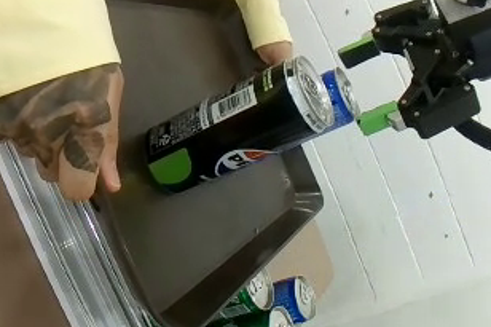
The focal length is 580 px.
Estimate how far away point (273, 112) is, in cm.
41.8
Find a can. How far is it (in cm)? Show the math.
Pixel: (292, 294)
Edges: (294, 276), (294, 321)
Apparent size = 321 − 276 = 45 px
True size ≈ 4.7 cm
Distance from the camera = focal length × true size ÷ apparent size = 580 × 4.7 ÷ 45 = 60.6 cm
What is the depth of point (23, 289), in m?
0.476
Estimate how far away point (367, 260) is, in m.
2.046
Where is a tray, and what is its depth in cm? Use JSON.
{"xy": [188, 248], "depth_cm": 48.6}
